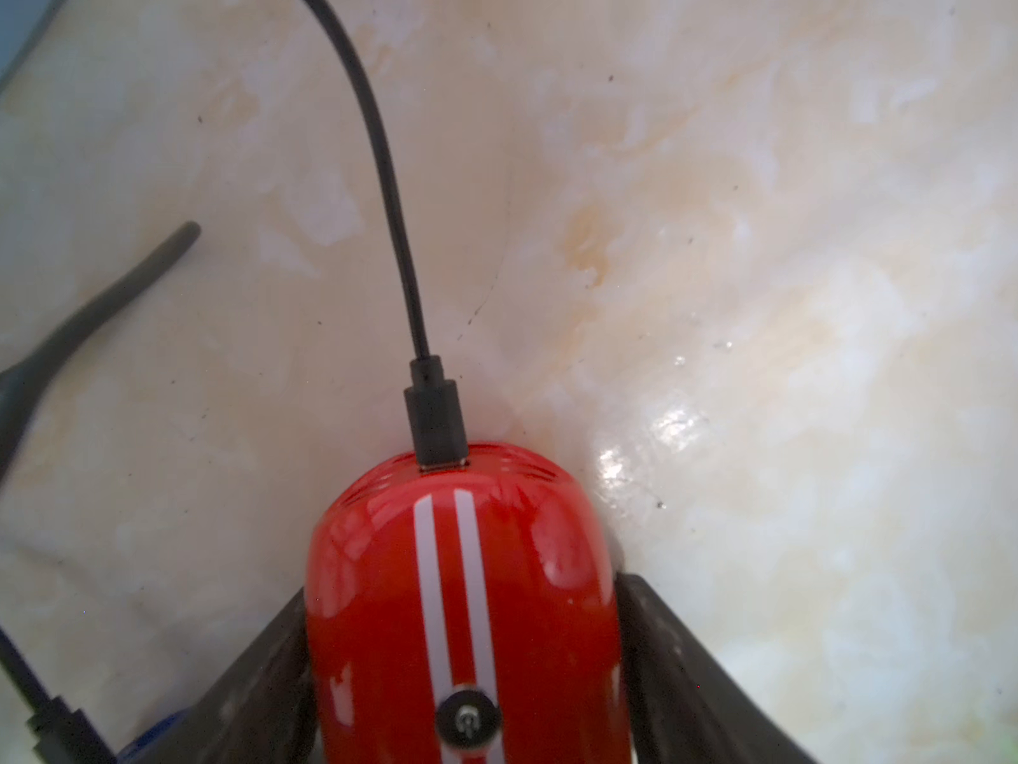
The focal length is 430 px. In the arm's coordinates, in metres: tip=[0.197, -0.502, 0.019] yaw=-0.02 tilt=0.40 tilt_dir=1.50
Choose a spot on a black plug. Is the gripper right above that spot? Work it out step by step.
Black plug: at (436, 424)
Spot straight below the gripper: (466, 610)
Gap right in the picture ≈ -0.006 m
Gap up in the picture ≈ 0.042 m
Picture right, in the arm's axes = (cos(yaw), sin(yaw)) = (cos(-0.02), sin(-0.02)) = (1.000, -0.020)
Picture up, in the arm's axes = (-sin(yaw), cos(yaw)) = (0.020, 1.000)
Move = gap right × picture right + gap up × picture up = -0.006 × (1.000, -0.020) + 0.042 × (0.020, 1.000) = (-0.005, 0.042) m
Target = tip + move = (0.197, -0.502) + (-0.005, 0.042) = (0.192, -0.460) m
Distance to move = √((-0.005)² + 0.042²) = 0.042 m
Lined up (within 0.02 m)? 0.042 ≥ 0.02, so no
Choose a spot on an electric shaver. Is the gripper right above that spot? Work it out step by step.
Electric shaver: at (462, 596)
Spot straight below the gripper: (466, 610)
Gap right in the picture ≈ -0.001 m
Gap up in the picture ≈ 0.019 m
Picture right, in the arm's axes = (cos(yaw), sin(yaw)) = (cos(-0.02), sin(-0.02)) = (1.000, -0.020)
Picture up, in the arm's axes = (-sin(yaw), cos(yaw)) = (0.020, 1.000)
Move = gap right × picture right + gap up × picture up = -0.001 × (1.000, -0.020) + 0.019 × (0.020, 1.000) = (-0.001, 0.019) m
Target = tip + move = (0.197, -0.502) + (-0.001, 0.019) = (0.196, -0.483) m
Distance to move = √((-0.001)² + 0.019²) = 0.019 m
Lined up (within 0.02 m)? 0.019 < 0.02, so yes
